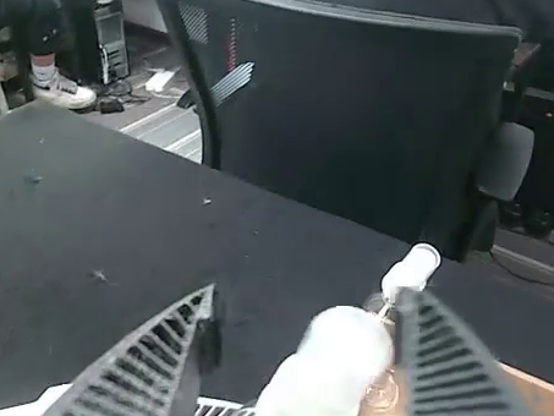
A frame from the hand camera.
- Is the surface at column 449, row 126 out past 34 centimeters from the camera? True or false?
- true
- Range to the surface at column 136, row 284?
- around 48.6 centimeters
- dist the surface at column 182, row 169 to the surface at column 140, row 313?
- around 20.7 centimeters
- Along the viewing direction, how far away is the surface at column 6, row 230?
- around 53.6 centimeters
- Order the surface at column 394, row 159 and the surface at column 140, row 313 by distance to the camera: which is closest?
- the surface at column 140, row 313
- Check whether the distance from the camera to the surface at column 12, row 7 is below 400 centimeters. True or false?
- true
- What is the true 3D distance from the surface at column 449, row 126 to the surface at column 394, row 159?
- around 8.3 centimeters
